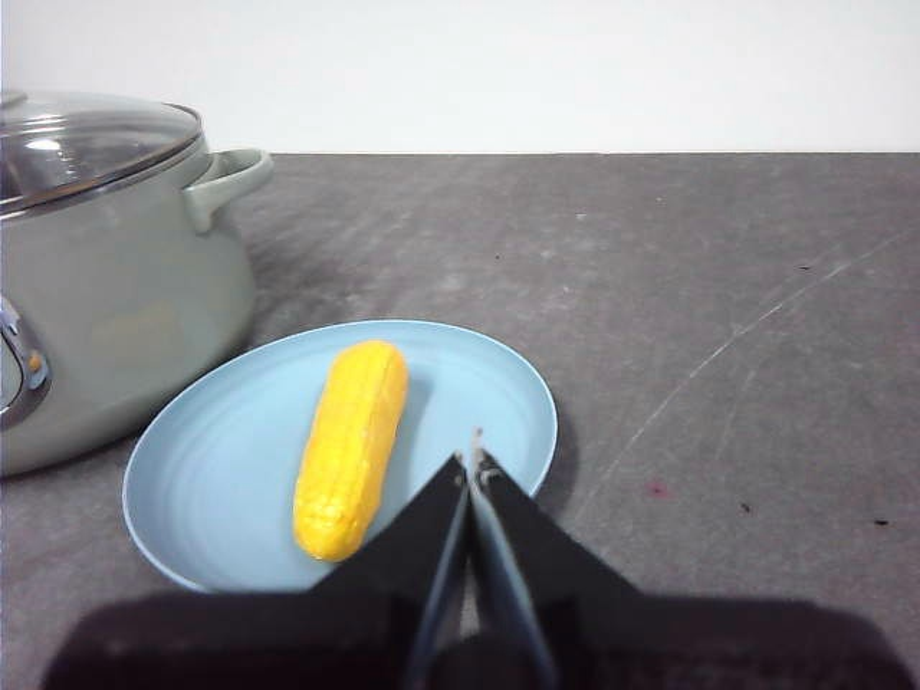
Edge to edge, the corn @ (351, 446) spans 0.037 metres.
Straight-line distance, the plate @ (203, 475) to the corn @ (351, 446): 0.089 metres.
